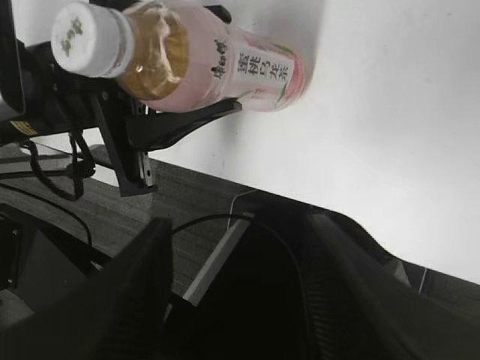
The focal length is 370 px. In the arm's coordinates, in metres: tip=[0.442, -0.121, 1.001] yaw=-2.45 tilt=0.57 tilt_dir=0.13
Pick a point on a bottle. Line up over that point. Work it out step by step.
Bottle: pixel (226, 71)
Spot straight below the gripper: (357, 164)
Gap right in the image ≈ -0.046 m
Gap up in the image ≈ 0.065 m
Image right, in the arm's axes = (cos(yaw), sin(yaw)) = (cos(-2.45), sin(-2.45)) = (-0.770, -0.638)
Image up, in the arm's axes = (-sin(yaw), cos(yaw)) = (0.638, -0.770)
Move = gap right × image right + gap up × image up = -0.046 × (-0.770, -0.638) + 0.065 × (0.638, -0.770) = (0.077, -0.021) m
Target = tip + move = (0.442, -0.121) + (0.077, -0.021) = (0.519, -0.142) m
Distance to move = √(0.077² + (-0.021)²) = 0.080 m
Lined up already (within 0.02 m)? 0.080 ≥ 0.02, so no
